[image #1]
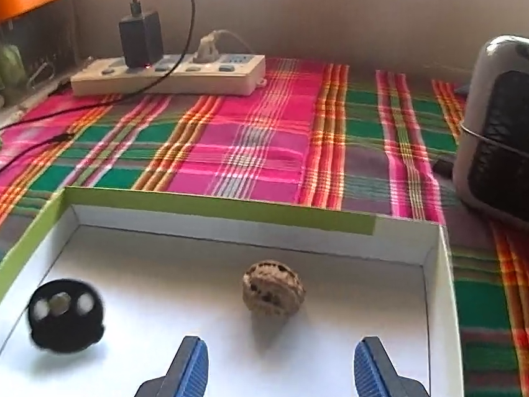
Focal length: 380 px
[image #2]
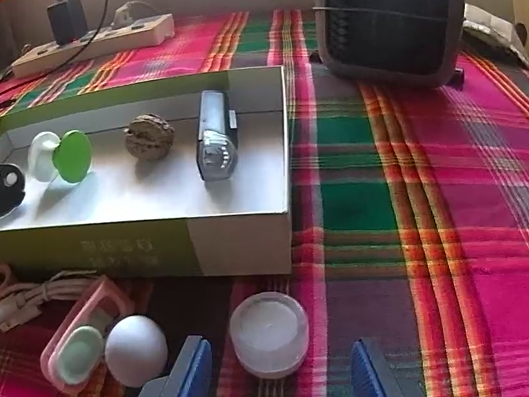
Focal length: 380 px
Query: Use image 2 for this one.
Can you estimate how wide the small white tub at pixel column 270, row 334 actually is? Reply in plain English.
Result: In reality, the small white tub at pixel column 270, row 334 is 0.027 m wide.
